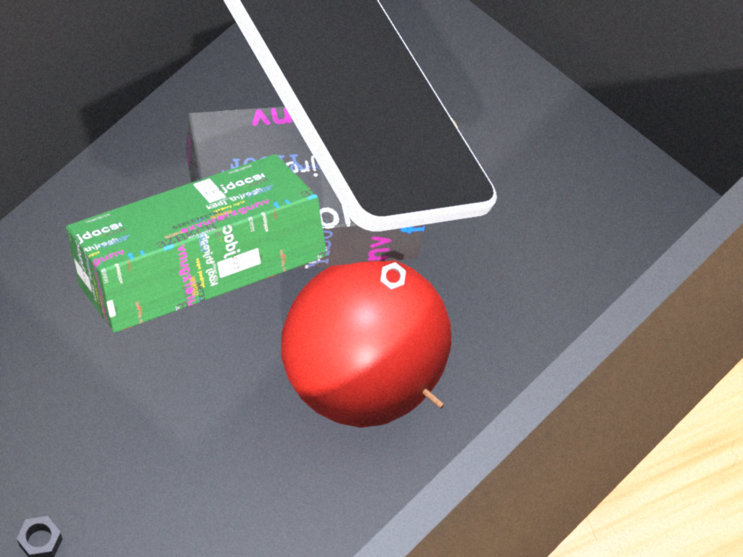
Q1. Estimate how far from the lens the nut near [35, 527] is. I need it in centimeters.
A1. 99.4 cm

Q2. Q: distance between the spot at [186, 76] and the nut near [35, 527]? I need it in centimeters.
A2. 23.6 cm

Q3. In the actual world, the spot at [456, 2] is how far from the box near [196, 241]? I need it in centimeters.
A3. 27.6 cm

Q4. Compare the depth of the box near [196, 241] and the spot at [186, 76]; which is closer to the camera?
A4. The box near [196, 241]

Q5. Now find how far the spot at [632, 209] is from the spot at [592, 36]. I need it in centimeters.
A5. 8.1 cm

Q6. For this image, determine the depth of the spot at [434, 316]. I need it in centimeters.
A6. 98.0 cm

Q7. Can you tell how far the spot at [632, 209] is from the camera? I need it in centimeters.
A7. 107.3 cm

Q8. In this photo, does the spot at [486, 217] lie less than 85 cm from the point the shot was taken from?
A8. No

